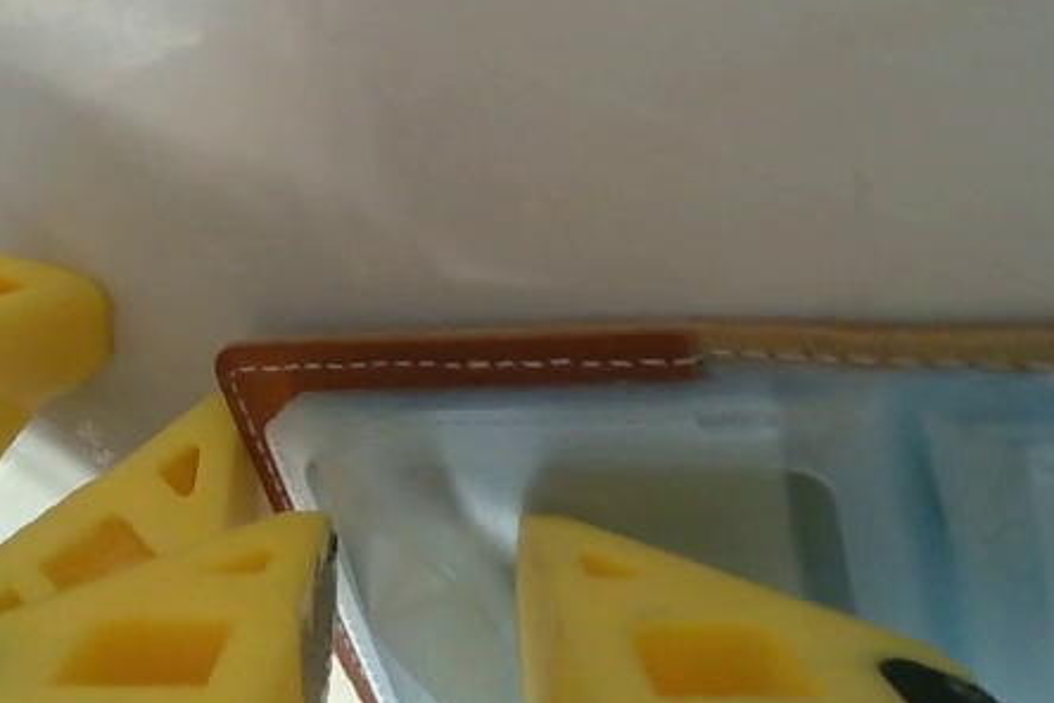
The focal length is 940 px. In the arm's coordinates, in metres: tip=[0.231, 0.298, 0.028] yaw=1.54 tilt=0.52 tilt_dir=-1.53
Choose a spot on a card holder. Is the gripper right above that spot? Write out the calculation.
Card holder: at (936, 483)
Where the gripper would land: (460, 508)
Offset right in the image ~ 0.041 m
Offset up in the image ~ 0.017 m
Image right, in the arm's axes = (cos(yaw), sin(yaw)) = (cos(1.54), sin(1.54)) = (0.031, 1.000)
Image up, in the arm's axes = (-sin(yaw), cos(yaw)) = (-1.000, 0.031)
Move = offset right * image right + offset up * image up = 0.041 * (0.031, 1.000) + 0.017 * (-1.000, 0.031) = (-0.016, 0.042) m
Goal = tip + move = (0.231, 0.298) + (-0.016, 0.042) = (0.215, 0.340) m
Length of the move = sqrt((-0.016)**2 + 0.042**2) = 0.045 m
Lined up (within 0.02 m)? 0.045 >= 0.02, so no
